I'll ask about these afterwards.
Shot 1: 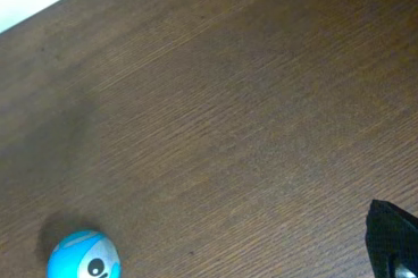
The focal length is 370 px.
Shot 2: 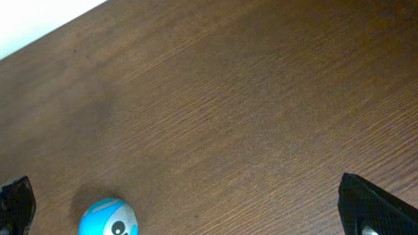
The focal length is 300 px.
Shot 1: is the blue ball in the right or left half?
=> left
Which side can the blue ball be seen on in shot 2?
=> left
